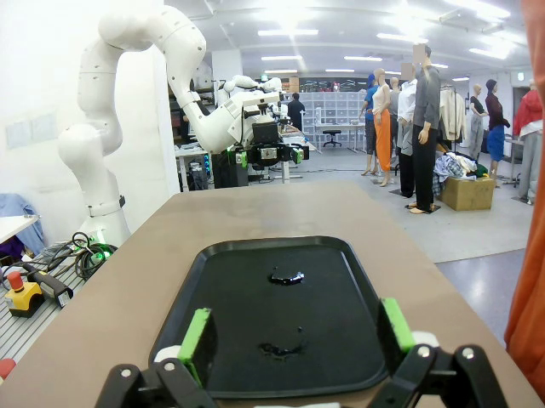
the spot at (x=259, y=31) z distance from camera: 4.2 metres
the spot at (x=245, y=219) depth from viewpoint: 0.7 metres
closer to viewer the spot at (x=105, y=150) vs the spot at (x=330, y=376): The spot at (x=330, y=376)
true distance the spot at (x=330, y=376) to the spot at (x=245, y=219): 0.5 metres
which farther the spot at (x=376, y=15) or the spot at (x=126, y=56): The spot at (x=376, y=15)
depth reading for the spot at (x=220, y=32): 4.2 metres
